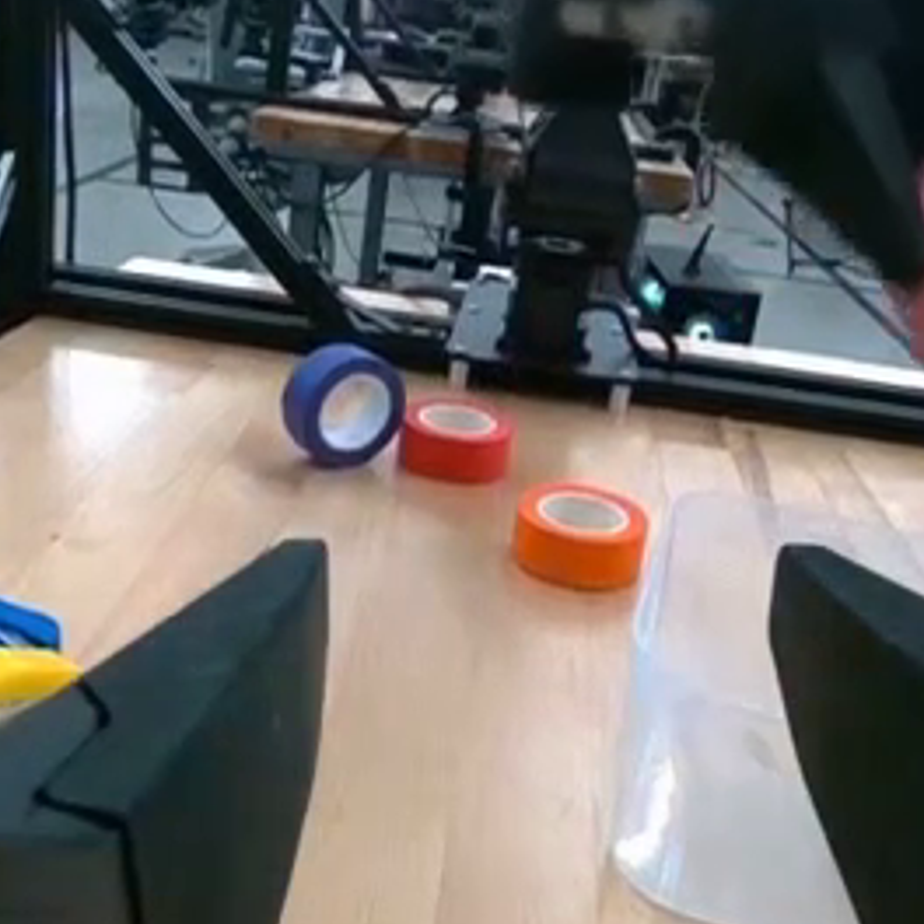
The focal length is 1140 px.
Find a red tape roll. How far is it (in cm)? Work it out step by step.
Position in the image: (456, 439)
Endpoints: (400, 433), (507, 449)
Span in pixels = √((507 - 400)² + (449 - 433)²) = 108 px
Physical span ≈ 5.8 cm
Depth = focal length · physical span / span in pixels = 1140 · 5.8 / 108 = 61.2 cm
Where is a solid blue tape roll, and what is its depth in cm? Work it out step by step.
Position in the image: (341, 393)
Endpoints: (301, 364), (382, 445)
Span in pixels = √((382 - 301)² + (445 - 364)²) = 115 px
Physical span ≈ 6.0 cm
Depth = focal length · physical span / span in pixels = 1140 · 6.0 / 115 = 59.5 cm
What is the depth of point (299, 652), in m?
0.093
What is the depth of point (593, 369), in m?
0.745
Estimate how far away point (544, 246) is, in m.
0.742
